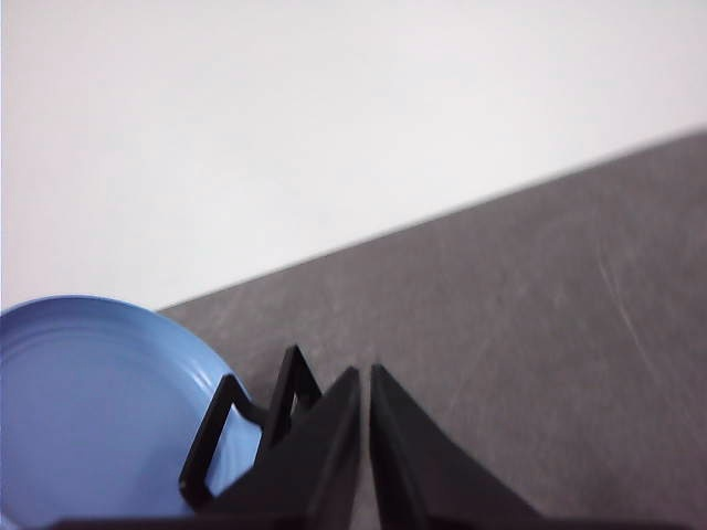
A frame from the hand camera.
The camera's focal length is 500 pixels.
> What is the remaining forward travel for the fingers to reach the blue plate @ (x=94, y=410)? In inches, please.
~7in
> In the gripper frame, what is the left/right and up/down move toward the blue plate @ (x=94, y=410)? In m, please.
left 0.18m, down 0.14m
